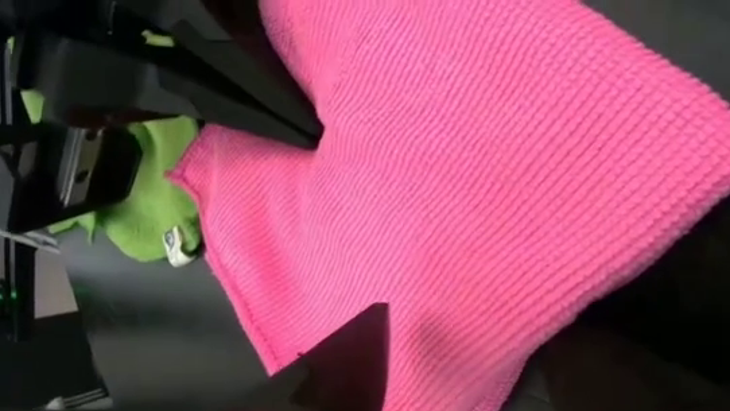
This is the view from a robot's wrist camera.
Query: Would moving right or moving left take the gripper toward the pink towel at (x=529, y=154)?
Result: right
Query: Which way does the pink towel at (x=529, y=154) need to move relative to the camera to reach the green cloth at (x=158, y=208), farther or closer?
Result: farther
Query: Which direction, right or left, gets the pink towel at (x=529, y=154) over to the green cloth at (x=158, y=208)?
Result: left
